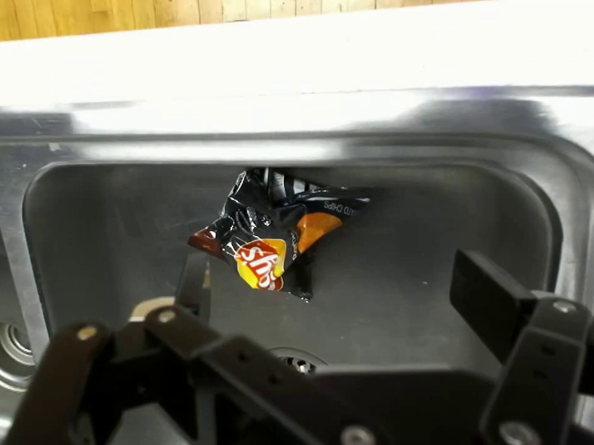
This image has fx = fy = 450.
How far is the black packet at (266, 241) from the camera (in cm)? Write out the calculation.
True size ≈ 11.0 cm
Endpoints: (242, 280), (306, 180)
Size in the image = √((306 − 242)² + (280 − 180)²) = 119 px
Depth = focal length × true size ÷ size in the image = 450 × 11.0 ÷ 119 = 41.6 cm
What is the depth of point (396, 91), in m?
0.24
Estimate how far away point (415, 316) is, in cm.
41.8
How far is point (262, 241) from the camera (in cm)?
39.6
